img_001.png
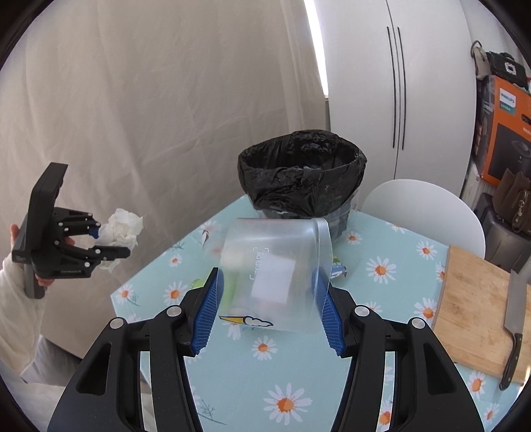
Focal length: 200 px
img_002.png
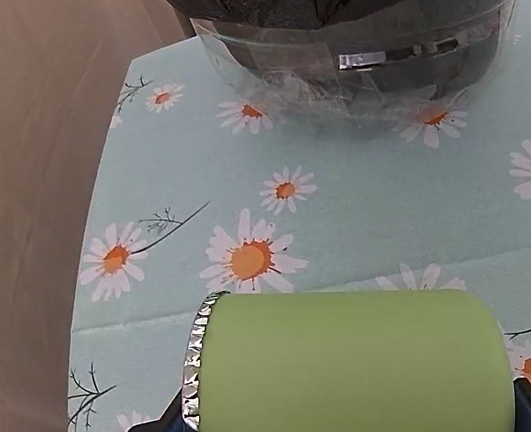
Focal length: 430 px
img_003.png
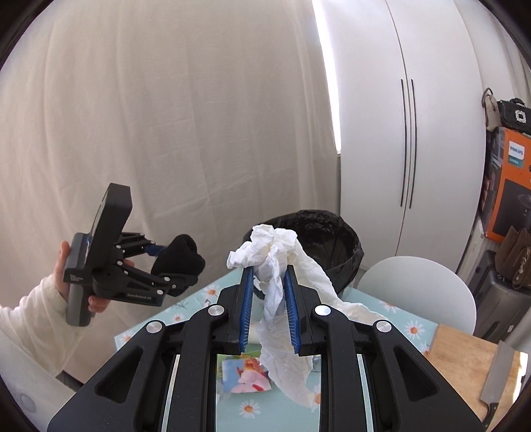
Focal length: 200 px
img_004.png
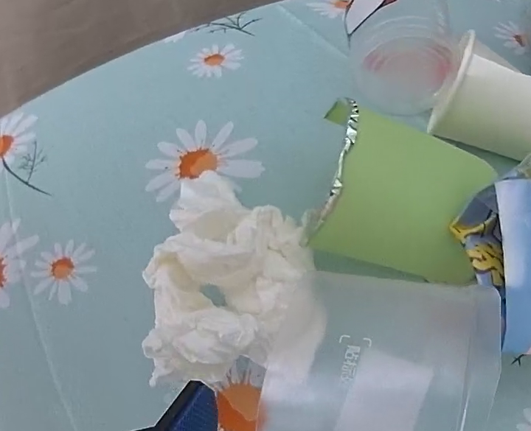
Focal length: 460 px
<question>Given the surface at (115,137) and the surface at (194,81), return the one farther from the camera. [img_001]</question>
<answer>the surface at (194,81)</answer>
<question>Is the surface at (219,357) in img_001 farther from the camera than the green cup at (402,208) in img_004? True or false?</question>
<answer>true</answer>
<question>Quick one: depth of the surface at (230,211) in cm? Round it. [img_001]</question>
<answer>58 centimetres</answer>
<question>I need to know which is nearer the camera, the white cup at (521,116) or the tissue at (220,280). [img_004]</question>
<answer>the tissue</answer>
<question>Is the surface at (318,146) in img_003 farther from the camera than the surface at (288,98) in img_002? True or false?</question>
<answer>true</answer>
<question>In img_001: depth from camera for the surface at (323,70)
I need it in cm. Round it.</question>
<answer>104 centimetres</answer>
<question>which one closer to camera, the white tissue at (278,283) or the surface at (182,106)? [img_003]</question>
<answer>the white tissue at (278,283)</answer>
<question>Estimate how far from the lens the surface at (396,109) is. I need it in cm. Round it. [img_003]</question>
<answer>87 centimetres</answer>
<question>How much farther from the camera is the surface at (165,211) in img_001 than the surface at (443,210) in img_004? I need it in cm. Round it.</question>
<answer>50 centimetres</answer>
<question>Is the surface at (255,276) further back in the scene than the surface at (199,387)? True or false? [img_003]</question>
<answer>true</answer>
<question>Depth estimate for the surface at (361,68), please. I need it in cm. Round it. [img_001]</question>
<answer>87 centimetres</answer>
